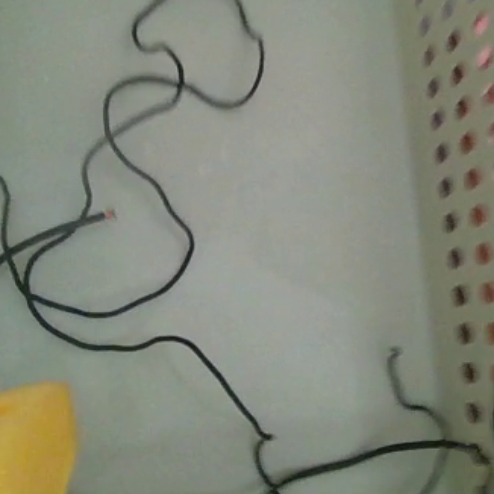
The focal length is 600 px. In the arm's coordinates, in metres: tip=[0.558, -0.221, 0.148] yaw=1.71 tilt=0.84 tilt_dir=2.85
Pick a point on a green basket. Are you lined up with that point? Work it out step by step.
Green basket: at (449, 112)
Where the gripper would land if lowered straight down: (132, 372)
Offset right in the image ≈ 0.120 m
Offset up in the image ≈ 0.103 m
Image right, in the arm's axes = (cos(yaw), sin(yaw)) = (cos(1.71), sin(1.71)) = (-0.139, 0.990)
Image up, in the arm's axes = (-sin(yaw), cos(yaw)) = (-0.990, -0.139)
Move = offset right × image right + offset up × image up = 0.120 × (-0.139, 0.990) + 0.103 × (-0.990, -0.139) = (-0.119, 0.104) m
Goal = tip + move = (0.558, -0.221) + (-0.119, 0.104) = (0.439, -0.117) m
Distance to move = √((-0.119)² + 0.104²) = 0.158 m
Lined up (within 0.02 m)? 0.158 ≥ 0.02, so no
